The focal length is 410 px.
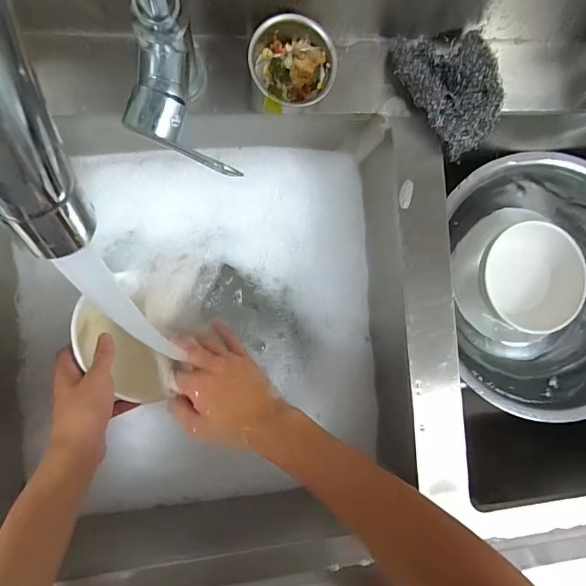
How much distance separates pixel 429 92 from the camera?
375 millimetres

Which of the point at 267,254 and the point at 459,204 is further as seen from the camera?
the point at 459,204

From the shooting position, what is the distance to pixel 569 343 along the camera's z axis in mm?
609

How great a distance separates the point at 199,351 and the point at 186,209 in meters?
0.171

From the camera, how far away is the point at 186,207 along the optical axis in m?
0.480

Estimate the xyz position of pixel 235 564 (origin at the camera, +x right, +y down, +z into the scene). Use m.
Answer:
(-0.063, 0.296, 0.452)

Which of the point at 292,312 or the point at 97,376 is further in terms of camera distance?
the point at 292,312

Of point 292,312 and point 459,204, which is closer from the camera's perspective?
point 292,312

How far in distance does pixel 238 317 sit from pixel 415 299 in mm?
218

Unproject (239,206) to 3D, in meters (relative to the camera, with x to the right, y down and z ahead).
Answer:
(-0.061, -0.100, 0.477)

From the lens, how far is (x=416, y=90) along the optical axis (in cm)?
38.2

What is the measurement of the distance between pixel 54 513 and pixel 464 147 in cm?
47.7

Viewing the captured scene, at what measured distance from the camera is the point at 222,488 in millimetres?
495

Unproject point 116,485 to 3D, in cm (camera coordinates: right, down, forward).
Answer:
(-19.7, 21.6, 46.4)

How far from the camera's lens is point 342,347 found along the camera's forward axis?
0.508m

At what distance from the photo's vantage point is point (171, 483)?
1.585ft

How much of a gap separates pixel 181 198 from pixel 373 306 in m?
0.262

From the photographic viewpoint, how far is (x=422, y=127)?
0.400 m

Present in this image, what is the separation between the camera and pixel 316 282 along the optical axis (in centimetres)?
50.1

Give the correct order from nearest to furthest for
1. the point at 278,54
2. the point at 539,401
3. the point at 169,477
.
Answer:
the point at 278,54 < the point at 169,477 < the point at 539,401

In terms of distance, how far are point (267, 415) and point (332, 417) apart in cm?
13.7

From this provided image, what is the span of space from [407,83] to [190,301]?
0.321m

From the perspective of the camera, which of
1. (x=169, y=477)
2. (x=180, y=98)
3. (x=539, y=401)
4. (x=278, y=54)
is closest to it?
(x=180, y=98)
